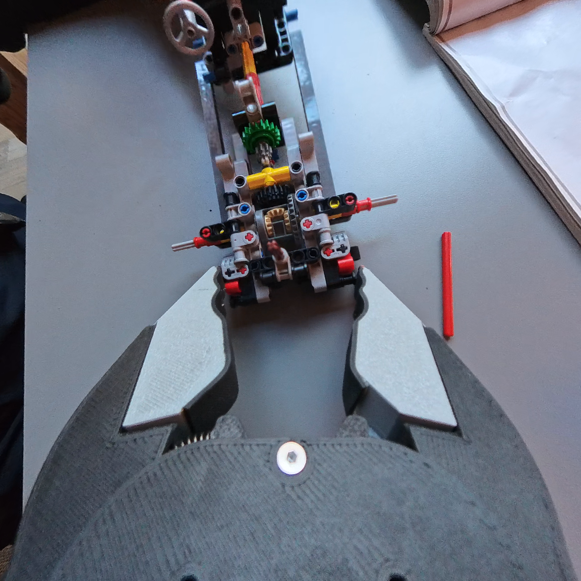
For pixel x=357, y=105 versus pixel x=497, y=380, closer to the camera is pixel x=497, y=380.
